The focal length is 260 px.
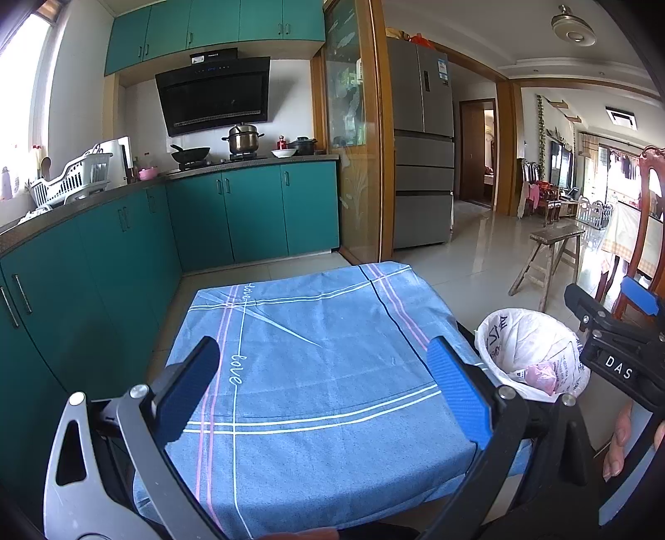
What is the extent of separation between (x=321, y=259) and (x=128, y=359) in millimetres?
1555

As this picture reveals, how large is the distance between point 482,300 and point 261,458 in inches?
61.08

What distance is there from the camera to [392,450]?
23.6cm

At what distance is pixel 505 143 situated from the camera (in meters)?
3.091

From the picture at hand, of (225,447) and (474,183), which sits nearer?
(225,447)

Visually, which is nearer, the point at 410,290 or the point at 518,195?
the point at 410,290

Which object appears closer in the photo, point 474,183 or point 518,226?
point 518,226

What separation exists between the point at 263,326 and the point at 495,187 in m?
4.653

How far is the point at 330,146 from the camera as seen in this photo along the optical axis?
1967 mm

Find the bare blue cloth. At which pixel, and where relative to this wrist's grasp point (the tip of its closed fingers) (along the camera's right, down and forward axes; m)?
(316, 374), offset (-0.008, 0.127, 0.231)

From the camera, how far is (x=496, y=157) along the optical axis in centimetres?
338.2

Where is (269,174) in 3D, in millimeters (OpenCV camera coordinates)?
(-380, -661, 1720)

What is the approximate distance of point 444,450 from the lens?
221 mm

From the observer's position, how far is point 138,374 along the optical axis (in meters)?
0.807

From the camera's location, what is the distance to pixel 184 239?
66.97 inches

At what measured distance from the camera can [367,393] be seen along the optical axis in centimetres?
32.1

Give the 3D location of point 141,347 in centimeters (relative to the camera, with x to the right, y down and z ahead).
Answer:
(-81.7, 36.5, 90.2)

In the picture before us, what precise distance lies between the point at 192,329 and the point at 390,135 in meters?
1.398
